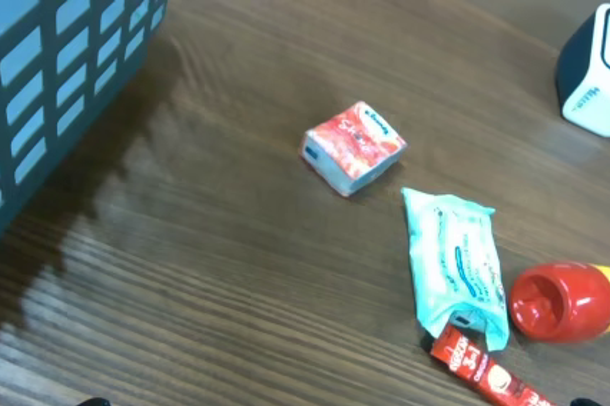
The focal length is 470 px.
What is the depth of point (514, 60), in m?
0.57
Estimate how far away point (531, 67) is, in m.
0.58
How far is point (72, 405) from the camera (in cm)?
23.2
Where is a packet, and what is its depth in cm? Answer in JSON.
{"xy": [451, 242], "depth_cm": 33.6}
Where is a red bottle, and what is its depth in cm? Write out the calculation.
Location: (576, 299)
Edge pixels: (587, 265), (587, 339)
Apparent span = 339 − 265 = 74 px
True span ≈ 5.3 cm
Distance = focal length × true span ÷ apparent span = 470 × 5.3 ÷ 74 = 33.7 cm
